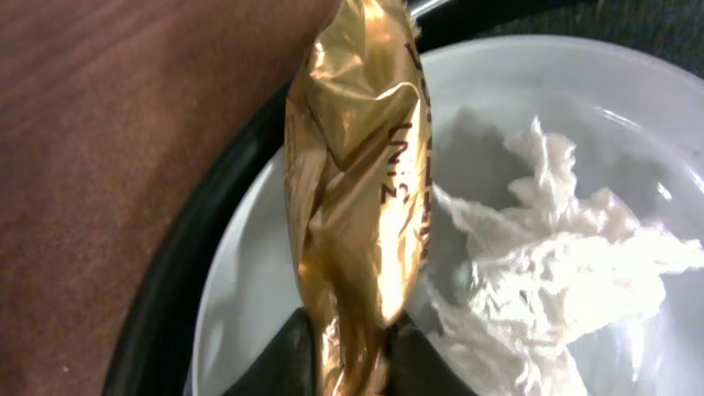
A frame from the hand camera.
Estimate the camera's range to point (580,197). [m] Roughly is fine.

0.12

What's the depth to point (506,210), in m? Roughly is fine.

0.12

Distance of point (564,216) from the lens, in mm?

106

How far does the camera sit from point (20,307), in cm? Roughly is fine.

12

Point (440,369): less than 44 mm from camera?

nope

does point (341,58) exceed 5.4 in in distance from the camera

nope

